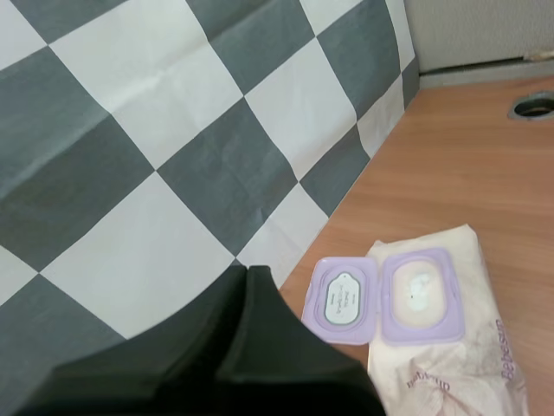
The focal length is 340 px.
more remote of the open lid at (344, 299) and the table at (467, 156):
The table
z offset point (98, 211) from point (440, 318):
7.1 centimeters
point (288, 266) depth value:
50.0 centimeters
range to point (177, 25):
38.2 centimeters
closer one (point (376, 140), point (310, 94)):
Point (310, 94)
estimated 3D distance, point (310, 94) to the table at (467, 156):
26.1 centimeters
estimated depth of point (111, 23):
34.0 centimeters
